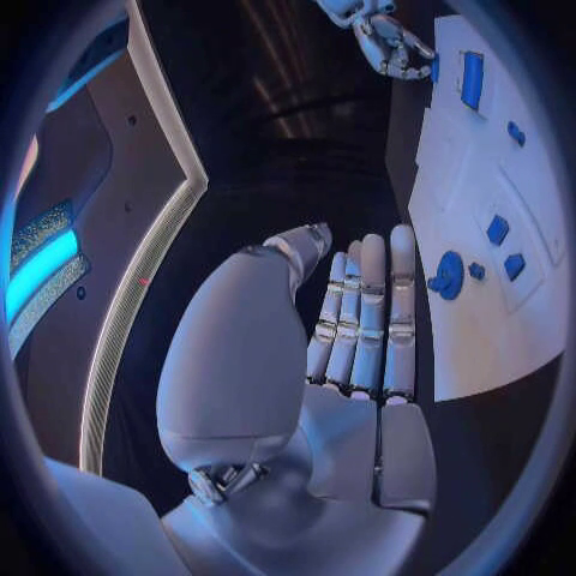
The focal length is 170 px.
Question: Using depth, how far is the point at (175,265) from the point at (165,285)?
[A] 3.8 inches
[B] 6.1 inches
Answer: [B]

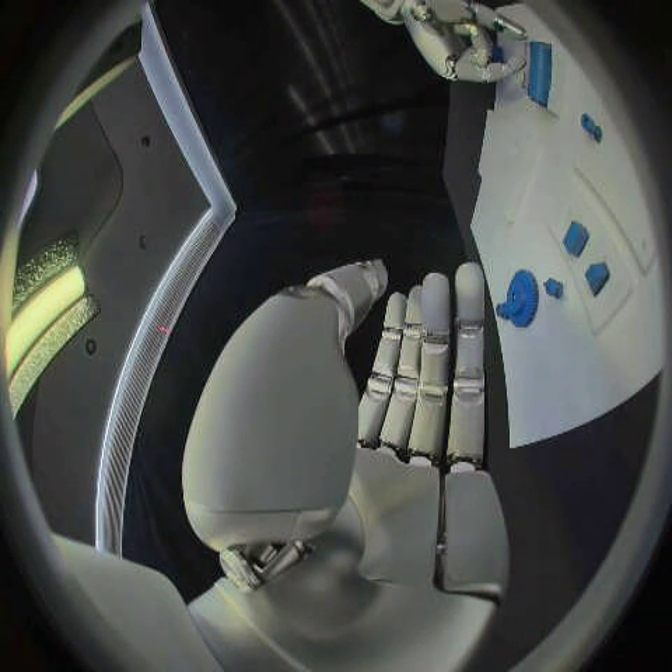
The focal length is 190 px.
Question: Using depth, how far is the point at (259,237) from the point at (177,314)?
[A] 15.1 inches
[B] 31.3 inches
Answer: [B]

